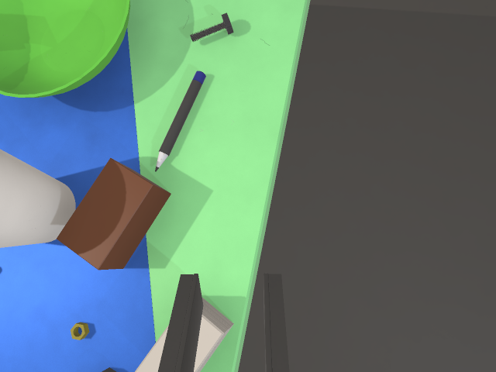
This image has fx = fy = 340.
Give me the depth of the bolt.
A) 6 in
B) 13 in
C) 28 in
B

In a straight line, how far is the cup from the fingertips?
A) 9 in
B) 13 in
A

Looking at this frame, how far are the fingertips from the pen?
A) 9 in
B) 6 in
A

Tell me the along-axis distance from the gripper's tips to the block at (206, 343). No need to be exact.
2 in

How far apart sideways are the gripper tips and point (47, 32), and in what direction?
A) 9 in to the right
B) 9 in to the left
B

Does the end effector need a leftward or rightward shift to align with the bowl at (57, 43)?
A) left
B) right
A

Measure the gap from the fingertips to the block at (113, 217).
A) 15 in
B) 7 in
B

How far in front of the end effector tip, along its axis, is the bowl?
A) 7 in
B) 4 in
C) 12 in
C

